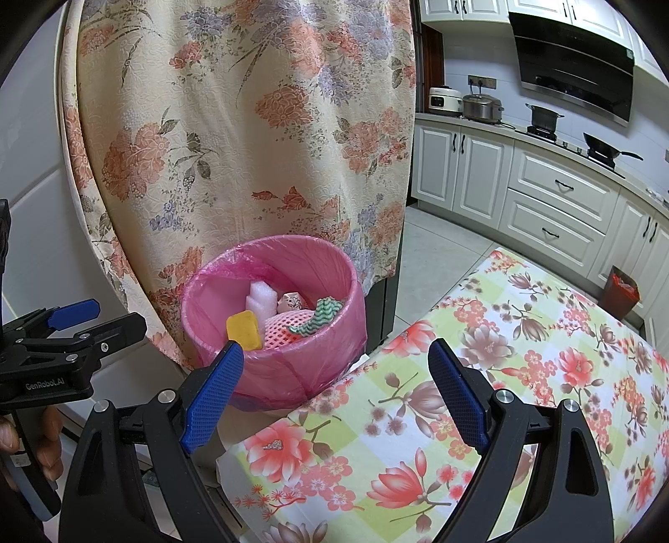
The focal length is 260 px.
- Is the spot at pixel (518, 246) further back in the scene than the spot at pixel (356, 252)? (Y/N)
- Y
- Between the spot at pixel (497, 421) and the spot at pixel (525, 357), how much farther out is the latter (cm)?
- 21.0 centimeters
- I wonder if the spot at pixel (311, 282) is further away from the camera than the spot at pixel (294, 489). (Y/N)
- Y
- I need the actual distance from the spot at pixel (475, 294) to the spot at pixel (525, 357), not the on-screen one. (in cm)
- 13.7 centimeters
